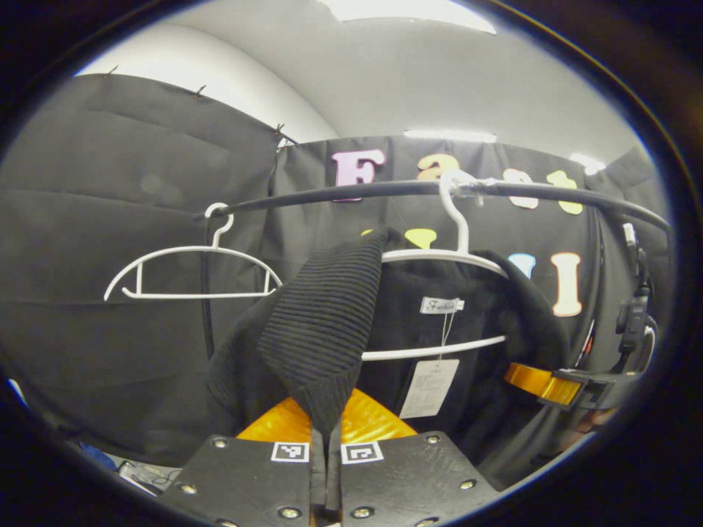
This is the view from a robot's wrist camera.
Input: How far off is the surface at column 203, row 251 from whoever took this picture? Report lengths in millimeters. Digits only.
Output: 397
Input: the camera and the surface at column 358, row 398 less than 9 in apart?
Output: yes
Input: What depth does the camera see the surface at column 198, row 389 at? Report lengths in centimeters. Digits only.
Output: 78.0
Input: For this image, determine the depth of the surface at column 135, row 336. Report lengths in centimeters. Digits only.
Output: 57.2
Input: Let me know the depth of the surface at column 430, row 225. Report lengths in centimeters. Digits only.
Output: 98.7
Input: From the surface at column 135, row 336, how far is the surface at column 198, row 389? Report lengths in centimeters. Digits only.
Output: 43.7
